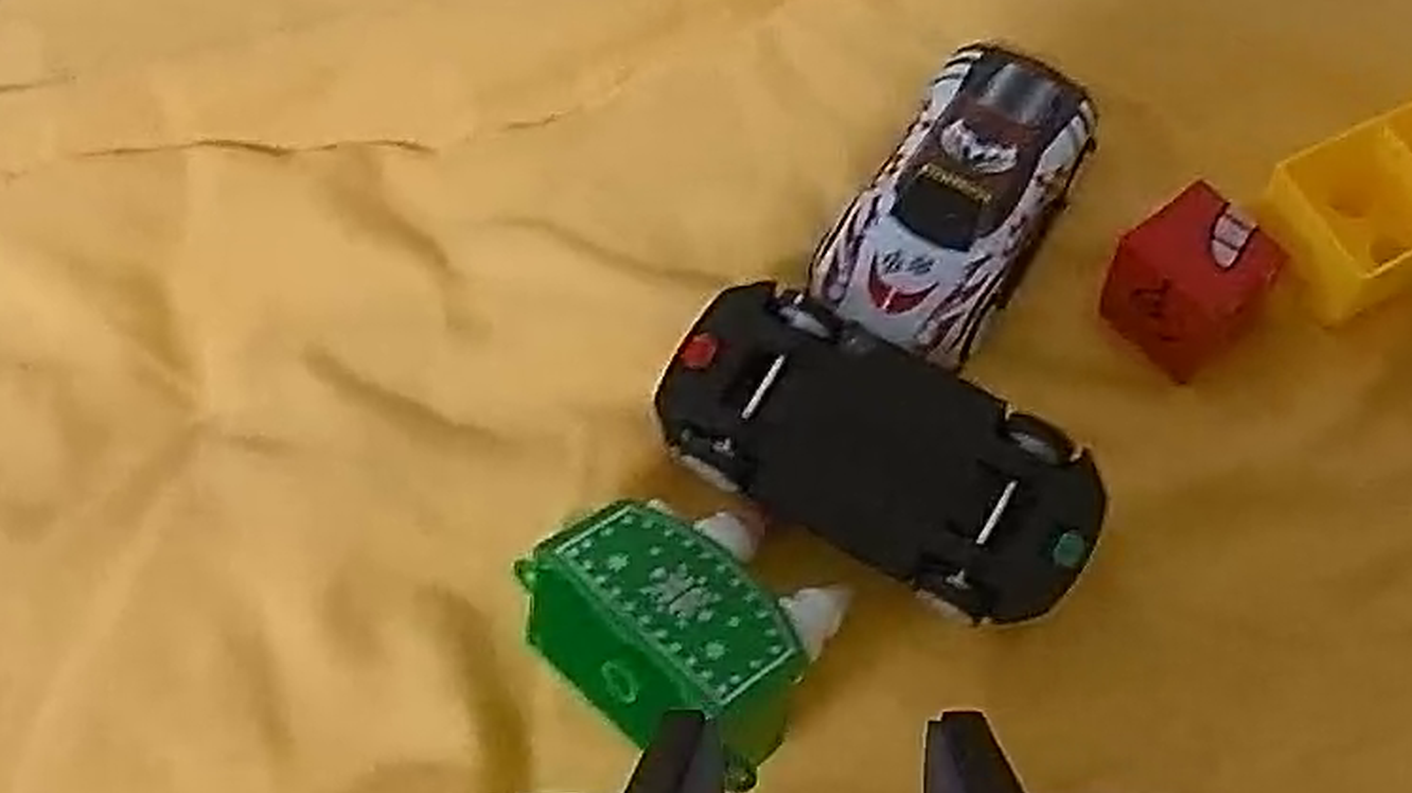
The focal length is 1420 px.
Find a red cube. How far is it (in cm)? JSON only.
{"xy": [1193, 277], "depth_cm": 21.2}
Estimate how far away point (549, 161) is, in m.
0.236
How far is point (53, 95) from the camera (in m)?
0.242
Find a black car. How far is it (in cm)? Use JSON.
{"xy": [881, 457], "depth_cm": 19.7}
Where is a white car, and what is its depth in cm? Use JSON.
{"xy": [956, 201], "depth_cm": 22.1}
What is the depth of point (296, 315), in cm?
22.1
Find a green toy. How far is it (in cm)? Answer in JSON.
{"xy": [663, 627], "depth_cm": 17.7}
